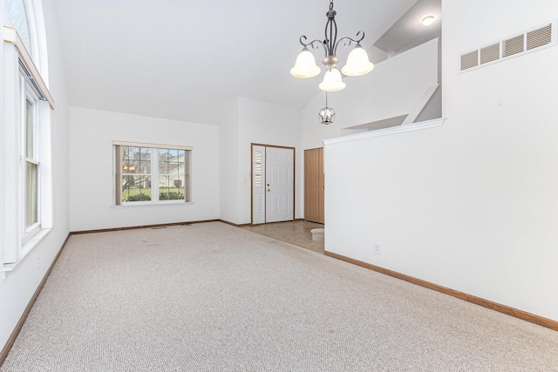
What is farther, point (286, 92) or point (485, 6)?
point (286, 92)

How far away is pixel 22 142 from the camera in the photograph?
230 cm

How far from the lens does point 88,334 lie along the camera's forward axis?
6.43 ft

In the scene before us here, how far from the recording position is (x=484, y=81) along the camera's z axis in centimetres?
246

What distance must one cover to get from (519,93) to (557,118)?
34cm

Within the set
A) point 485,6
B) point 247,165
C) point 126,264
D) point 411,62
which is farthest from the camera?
point 247,165

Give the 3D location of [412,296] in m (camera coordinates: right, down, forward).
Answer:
(1.28, 1.06, 2.58)

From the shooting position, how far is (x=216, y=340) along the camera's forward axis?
1.88 m

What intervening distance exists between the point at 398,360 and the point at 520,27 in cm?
279

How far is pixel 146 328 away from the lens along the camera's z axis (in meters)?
2.02

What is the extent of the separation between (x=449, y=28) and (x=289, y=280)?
10.2 feet

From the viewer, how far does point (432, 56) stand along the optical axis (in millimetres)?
4625

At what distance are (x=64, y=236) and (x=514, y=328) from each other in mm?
6024

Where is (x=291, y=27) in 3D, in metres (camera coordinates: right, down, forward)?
(0.23, -2.84, 4.81)

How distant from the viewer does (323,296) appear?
258 centimetres

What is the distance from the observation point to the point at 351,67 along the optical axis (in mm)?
2494

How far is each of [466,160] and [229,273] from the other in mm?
2777

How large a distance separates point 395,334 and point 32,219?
12.0 ft

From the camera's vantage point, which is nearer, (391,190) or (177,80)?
(391,190)

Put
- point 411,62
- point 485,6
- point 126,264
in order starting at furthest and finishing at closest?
1. point 411,62
2. point 126,264
3. point 485,6

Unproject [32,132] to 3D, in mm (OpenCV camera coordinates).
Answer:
(-2659, -574, 2904)

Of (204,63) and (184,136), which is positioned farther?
(184,136)

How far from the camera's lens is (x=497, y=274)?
2354 millimetres
